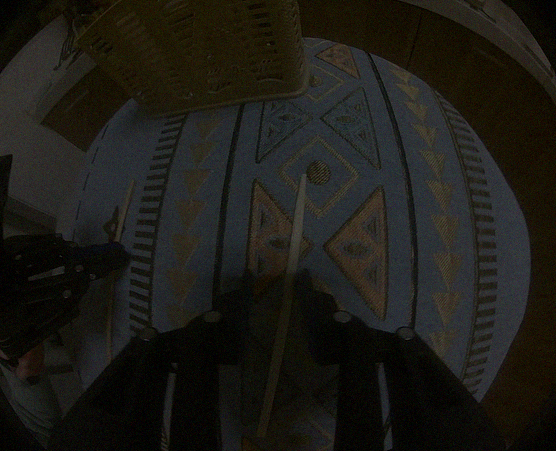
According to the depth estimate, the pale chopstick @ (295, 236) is 14cm from the camera.
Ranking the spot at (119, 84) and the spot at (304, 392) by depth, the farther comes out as the spot at (119, 84).
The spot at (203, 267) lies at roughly 14cm from the camera.
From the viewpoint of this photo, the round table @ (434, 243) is 12cm away.
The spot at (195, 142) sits 17cm from the camera.
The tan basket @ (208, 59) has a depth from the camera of 12cm.
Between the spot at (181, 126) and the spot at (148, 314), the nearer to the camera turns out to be the spot at (148, 314).
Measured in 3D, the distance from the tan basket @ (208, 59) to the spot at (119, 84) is 11cm.
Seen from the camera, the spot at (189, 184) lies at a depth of 16cm.
